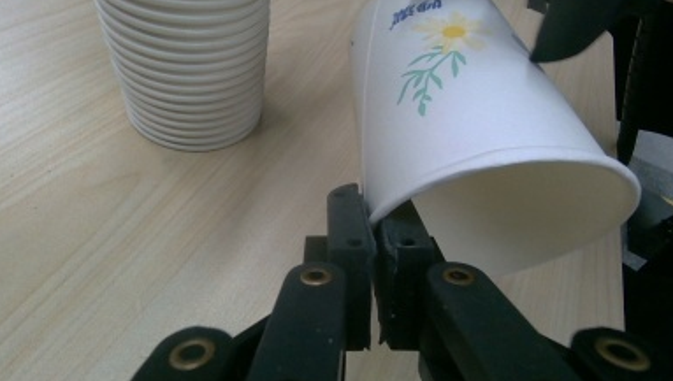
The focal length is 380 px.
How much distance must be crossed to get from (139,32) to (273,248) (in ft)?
0.339

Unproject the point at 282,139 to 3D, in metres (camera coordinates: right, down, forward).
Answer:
(-0.031, -0.029, 0.215)

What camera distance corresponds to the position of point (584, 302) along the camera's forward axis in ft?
0.628

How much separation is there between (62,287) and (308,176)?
0.384 ft

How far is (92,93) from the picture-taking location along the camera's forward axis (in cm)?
20.5

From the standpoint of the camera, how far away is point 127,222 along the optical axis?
16.5 cm

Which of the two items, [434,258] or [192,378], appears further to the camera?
[434,258]

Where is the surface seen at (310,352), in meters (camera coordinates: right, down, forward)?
(-0.004, 0.023, 0.054)

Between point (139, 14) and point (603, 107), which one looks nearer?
point (139, 14)

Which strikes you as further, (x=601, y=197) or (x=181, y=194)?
(x=181, y=194)

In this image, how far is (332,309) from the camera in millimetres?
62

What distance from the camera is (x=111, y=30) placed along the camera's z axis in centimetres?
15.2

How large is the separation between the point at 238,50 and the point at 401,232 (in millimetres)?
121

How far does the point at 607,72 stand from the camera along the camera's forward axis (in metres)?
0.356

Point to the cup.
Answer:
[484,113]

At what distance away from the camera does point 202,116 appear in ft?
0.591

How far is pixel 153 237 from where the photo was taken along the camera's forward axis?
16.3 centimetres

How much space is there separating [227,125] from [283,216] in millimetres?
55
